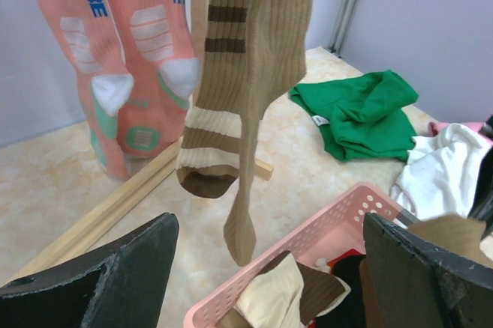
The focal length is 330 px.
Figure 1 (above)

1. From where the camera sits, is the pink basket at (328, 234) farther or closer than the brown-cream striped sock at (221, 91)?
farther
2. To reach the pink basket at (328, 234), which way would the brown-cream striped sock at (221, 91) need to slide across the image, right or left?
right
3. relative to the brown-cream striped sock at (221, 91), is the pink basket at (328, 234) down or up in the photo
down
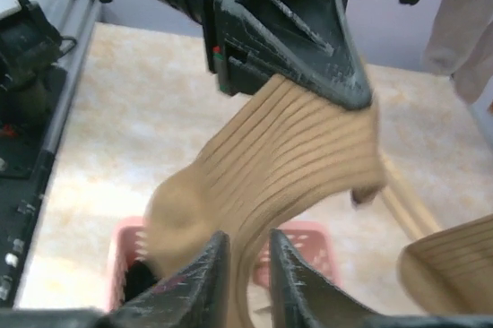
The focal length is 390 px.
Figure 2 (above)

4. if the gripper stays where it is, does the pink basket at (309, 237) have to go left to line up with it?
yes
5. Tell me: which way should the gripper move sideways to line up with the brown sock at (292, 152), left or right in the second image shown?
right
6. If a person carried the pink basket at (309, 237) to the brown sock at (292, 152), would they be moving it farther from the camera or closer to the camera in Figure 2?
closer
